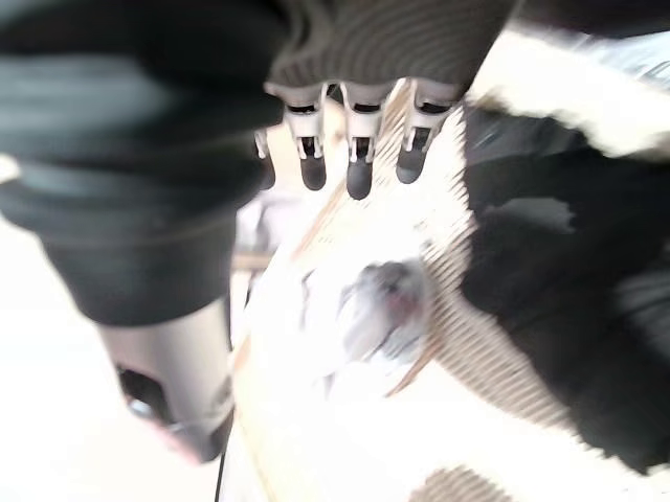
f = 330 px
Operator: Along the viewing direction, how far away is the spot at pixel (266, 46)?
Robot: about 2.2 inches
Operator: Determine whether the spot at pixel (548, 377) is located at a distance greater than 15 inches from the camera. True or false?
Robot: false
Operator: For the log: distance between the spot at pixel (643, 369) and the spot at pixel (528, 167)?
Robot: about 5.5 inches
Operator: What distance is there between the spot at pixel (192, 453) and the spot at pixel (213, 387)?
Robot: about 1.3 inches
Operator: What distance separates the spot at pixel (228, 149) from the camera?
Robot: about 2.5 inches
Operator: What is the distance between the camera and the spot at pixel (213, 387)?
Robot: about 4.3 inches
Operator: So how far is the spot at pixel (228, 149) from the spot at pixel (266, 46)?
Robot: about 0.7 inches
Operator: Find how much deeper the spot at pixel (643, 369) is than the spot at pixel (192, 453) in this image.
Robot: about 1.9 inches
